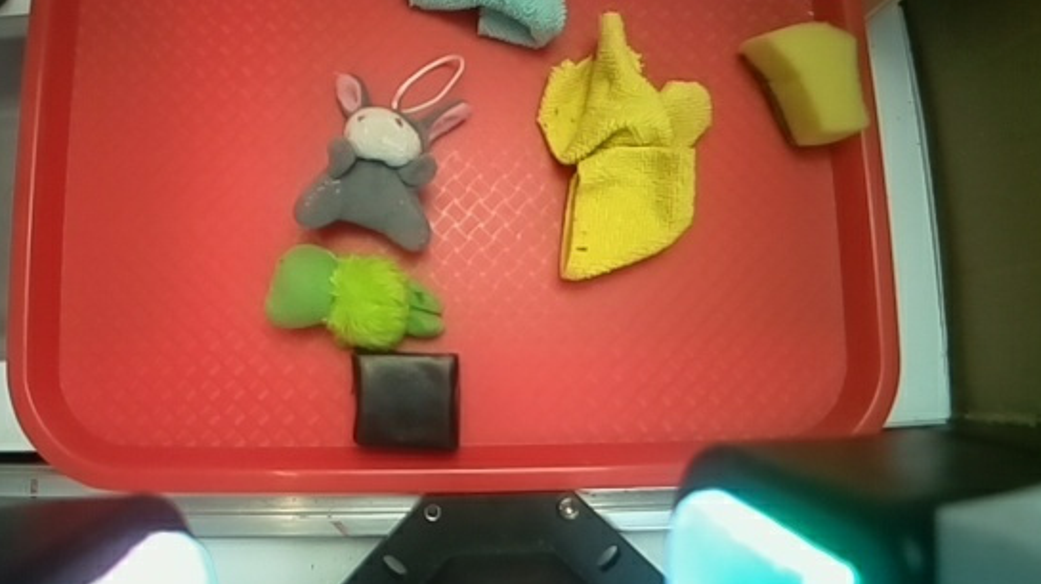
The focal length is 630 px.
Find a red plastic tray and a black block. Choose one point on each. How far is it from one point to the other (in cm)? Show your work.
Red plastic tray: pixel (81, 401), depth ≈ 27.4 cm
Black block: pixel (403, 401), depth ≈ 26.0 cm
Difference in the image plane ≈ 14.5 cm
Depth difference = 27.4 - 26.0 = 1.4 cm
Distance = √(difference in the image plane² + depth difference²) = √(14.5² + 1.4²) = 14.6 cm
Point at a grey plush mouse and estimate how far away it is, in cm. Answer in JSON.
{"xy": [375, 165], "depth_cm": 25.0}
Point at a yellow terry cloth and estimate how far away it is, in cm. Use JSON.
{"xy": [623, 172], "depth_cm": 25.4}
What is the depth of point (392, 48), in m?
0.29
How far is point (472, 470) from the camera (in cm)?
25.7
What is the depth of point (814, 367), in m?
0.28
